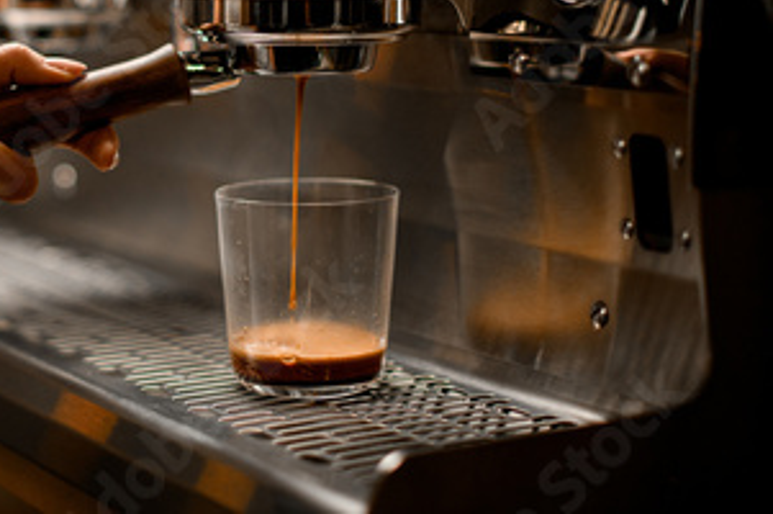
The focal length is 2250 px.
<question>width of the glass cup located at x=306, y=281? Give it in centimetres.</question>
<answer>About 7.1 centimetres across.</answer>
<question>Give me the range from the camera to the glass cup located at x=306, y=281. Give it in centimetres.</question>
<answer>Around 95.3 centimetres.</answer>
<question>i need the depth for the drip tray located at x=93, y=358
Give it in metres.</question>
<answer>1.024 metres, roughly.</answer>
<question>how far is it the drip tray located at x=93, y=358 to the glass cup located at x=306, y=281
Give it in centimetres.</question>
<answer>My estimate is 12.3 centimetres.</answer>
